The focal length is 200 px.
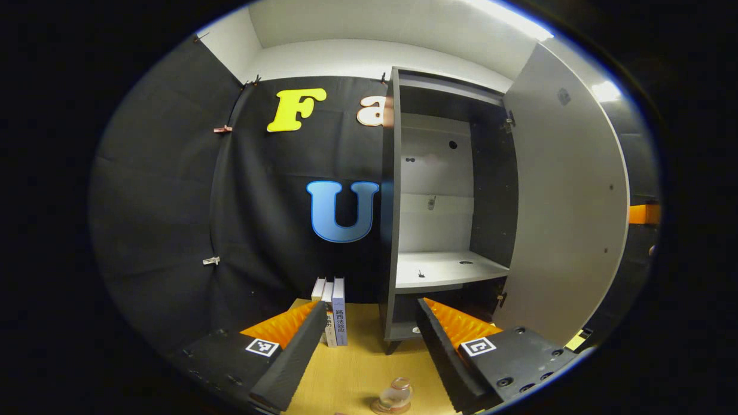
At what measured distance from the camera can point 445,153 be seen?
67.2 cm

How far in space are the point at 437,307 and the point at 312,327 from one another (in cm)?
9.3

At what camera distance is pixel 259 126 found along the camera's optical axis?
0.777m

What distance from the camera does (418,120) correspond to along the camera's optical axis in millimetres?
662

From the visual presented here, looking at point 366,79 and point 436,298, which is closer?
point 436,298

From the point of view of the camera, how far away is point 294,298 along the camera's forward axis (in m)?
0.815

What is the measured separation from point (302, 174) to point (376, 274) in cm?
61.7

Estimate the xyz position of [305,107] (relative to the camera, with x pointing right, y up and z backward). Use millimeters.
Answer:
(-321, 581, -815)

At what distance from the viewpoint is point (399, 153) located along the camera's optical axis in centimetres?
39.1

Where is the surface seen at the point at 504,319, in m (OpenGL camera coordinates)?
(0.389, -0.360, -0.353)

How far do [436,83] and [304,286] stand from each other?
3.493 feet

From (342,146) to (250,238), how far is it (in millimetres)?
664

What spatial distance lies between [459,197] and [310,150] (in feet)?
2.222

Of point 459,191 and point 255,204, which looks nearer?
point 459,191

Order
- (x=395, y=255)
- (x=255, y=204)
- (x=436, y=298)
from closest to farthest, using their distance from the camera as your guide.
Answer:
(x=395, y=255) < (x=436, y=298) < (x=255, y=204)

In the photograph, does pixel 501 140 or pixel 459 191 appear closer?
pixel 501 140

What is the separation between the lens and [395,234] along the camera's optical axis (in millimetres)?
396

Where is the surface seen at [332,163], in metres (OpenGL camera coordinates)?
(-0.165, 0.224, -0.825)

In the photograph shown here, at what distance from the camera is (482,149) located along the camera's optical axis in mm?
599

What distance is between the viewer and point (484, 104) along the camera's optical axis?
0.449 meters

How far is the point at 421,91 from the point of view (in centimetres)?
44.4

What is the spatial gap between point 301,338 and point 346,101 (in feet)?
3.470

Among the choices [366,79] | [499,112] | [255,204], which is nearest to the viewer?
[499,112]
